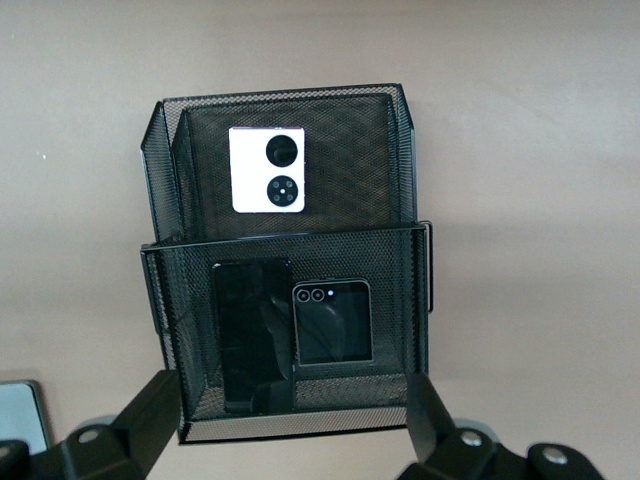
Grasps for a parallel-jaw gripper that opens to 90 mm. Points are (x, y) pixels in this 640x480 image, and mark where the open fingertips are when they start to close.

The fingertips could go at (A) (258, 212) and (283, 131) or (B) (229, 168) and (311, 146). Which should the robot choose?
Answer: B

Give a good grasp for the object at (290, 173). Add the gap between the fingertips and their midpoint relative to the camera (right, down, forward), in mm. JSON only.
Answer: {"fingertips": [[228, 171], [312, 171]], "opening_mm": 90, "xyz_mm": [-55, -75, 412]}

